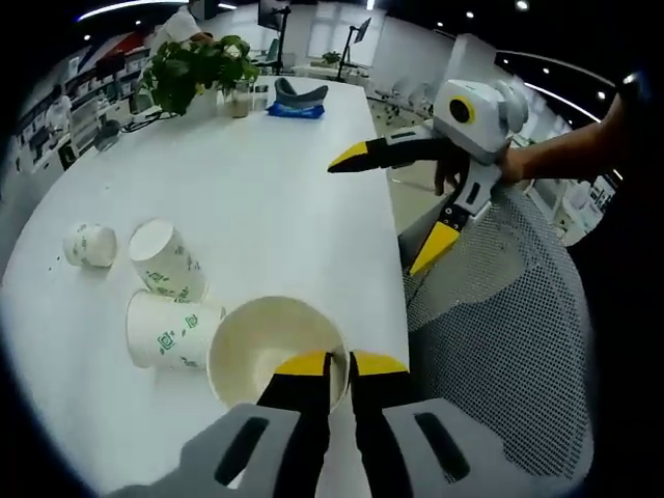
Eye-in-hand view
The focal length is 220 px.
Pick the farther one: the bench @ column 259, row 208 or the spot at pixel column 492, row 406. The bench @ column 259, row 208.
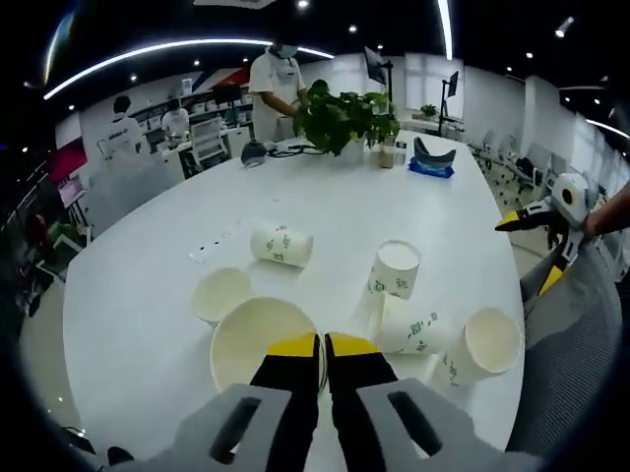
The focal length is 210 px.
Pick the farther one: the white table @ column 413, row 206 or the upright paper cup @ column 258, row 339. The white table.
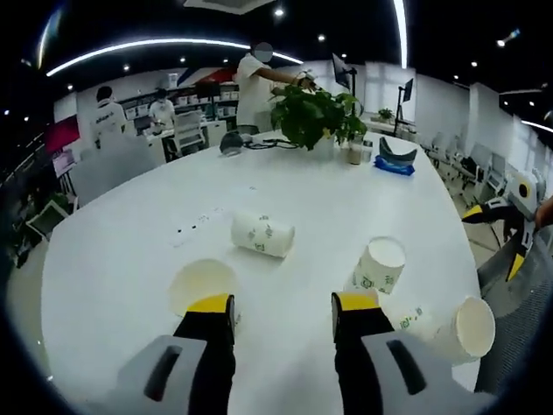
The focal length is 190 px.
Pick the farther one: the spot at pixel column 282, row 301 or the spot at pixel column 209, row 248. The spot at pixel column 209, row 248.
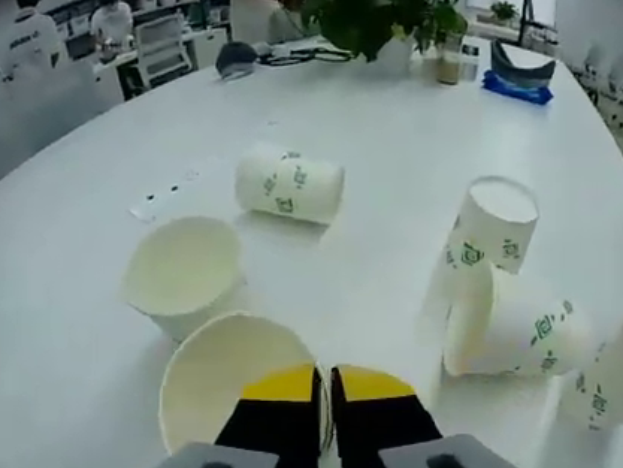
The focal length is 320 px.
Pick the farther one: the plant @ column 378, row 6 or the spot at pixel column 402, row 304. The plant @ column 378, row 6.
